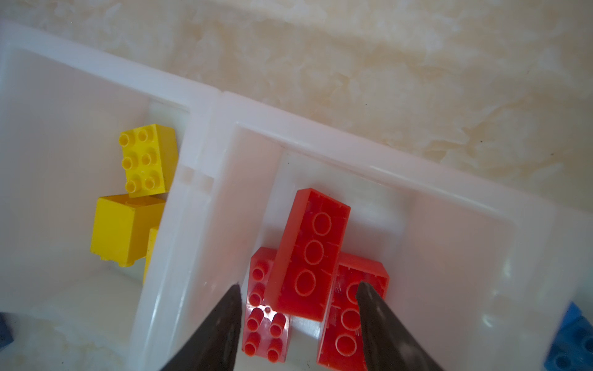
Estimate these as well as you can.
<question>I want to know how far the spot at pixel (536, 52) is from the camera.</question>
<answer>13.2 cm</answer>
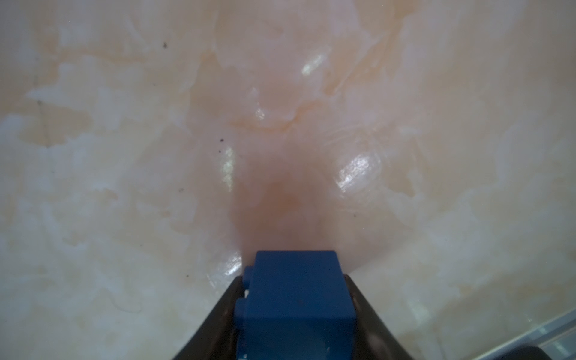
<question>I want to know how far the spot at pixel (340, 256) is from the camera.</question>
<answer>9.9 cm</answer>
